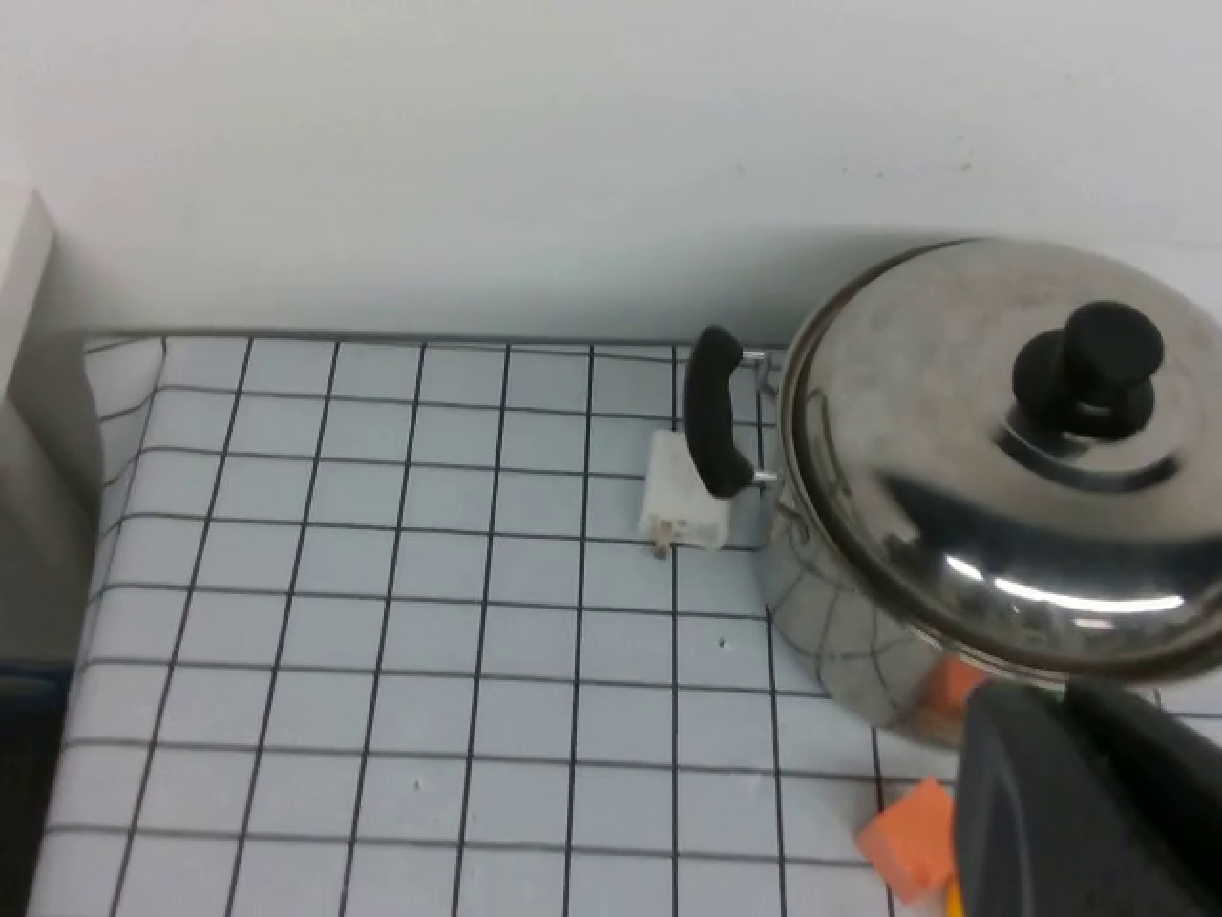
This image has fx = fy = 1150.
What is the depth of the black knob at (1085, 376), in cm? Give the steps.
Physical span ≈ 5.0 cm
Opposite edges: (1074, 432), (1100, 303)
Span in pixels = sqrt((1100 - 1074)^2 + (432 - 303)^2) = 132 px
Distance = focal length * physical span / span in pixels = 1150 * 5.0 / 132 = 43.6 cm
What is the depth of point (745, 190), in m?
0.60
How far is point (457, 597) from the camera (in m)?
0.58
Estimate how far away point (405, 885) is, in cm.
50.5
